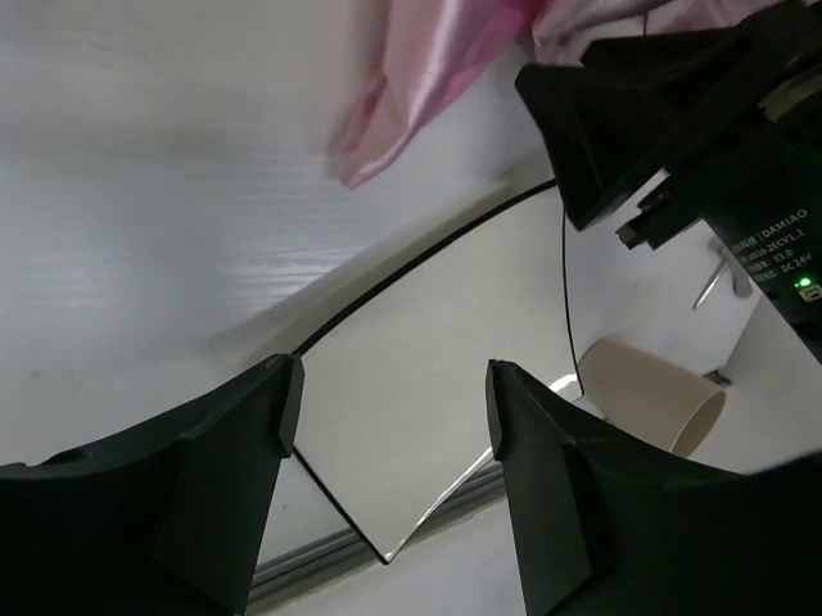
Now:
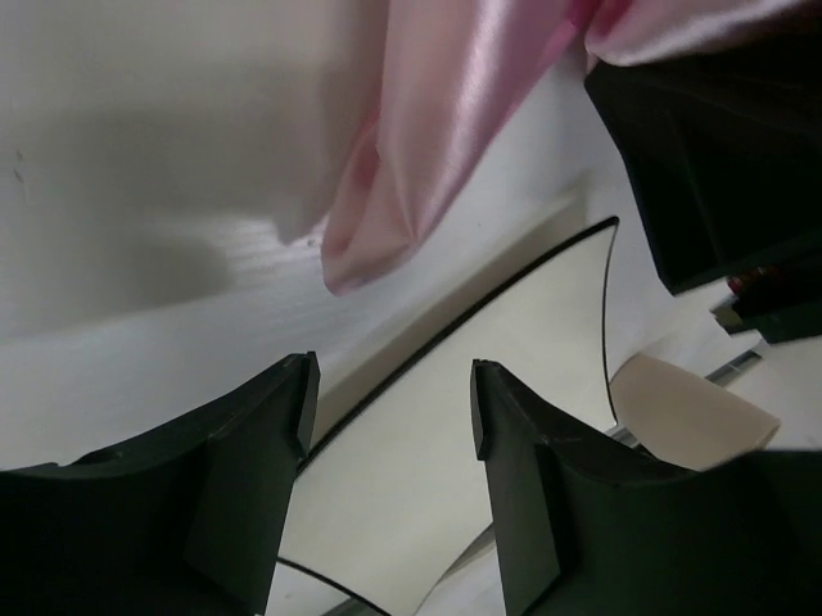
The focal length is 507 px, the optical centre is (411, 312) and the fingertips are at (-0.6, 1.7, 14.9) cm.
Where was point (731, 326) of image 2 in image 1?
[628, 240]
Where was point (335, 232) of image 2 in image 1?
[349, 140]
